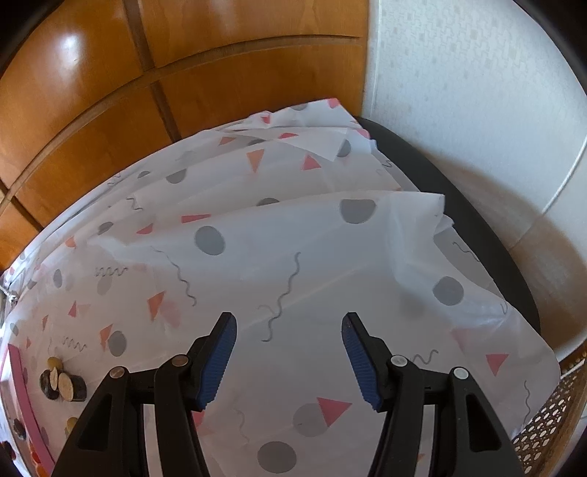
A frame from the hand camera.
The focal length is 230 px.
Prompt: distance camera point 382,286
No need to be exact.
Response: Approximately 19 centimeters.

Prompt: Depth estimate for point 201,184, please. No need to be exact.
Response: It's roughly 26 centimeters from the lens.

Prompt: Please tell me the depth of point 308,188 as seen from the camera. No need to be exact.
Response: Depth: 26 centimeters.

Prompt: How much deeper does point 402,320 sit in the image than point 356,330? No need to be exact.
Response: Depth difference is 8 centimeters.

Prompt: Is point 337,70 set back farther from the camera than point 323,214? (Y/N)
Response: Y

